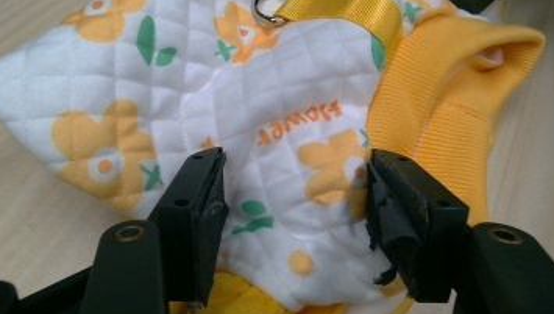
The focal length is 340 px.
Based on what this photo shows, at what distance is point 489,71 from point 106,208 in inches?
5.83

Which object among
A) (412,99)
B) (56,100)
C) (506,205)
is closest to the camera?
(56,100)

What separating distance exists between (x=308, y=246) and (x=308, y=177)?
1.8 centimetres

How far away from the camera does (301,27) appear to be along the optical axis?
114 millimetres

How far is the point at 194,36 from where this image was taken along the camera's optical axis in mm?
112

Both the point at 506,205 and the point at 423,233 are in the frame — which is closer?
the point at 423,233

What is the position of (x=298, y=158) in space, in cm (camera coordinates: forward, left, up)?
(9.6, -0.6, 0.0)

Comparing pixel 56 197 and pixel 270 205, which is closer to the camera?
pixel 270 205

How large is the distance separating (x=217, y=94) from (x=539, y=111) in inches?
5.90

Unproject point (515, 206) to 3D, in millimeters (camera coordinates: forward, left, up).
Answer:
(132, -92, -19)

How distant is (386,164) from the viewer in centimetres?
8.9

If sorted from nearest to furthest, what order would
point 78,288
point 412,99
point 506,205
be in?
point 78,288
point 412,99
point 506,205

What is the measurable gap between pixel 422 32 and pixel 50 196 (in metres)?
0.139

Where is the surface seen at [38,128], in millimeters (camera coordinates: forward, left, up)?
(85, 62, 7)

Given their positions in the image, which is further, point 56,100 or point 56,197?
point 56,197

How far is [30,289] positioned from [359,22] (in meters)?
0.128

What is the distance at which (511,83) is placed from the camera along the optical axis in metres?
0.127

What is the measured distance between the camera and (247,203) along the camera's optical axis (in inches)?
3.73

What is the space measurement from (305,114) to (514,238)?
59mm

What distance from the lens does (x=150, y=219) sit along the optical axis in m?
0.072

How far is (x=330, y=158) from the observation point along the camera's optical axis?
0.313 feet

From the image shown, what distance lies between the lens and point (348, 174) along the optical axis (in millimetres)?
93

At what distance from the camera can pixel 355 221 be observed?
9.1cm
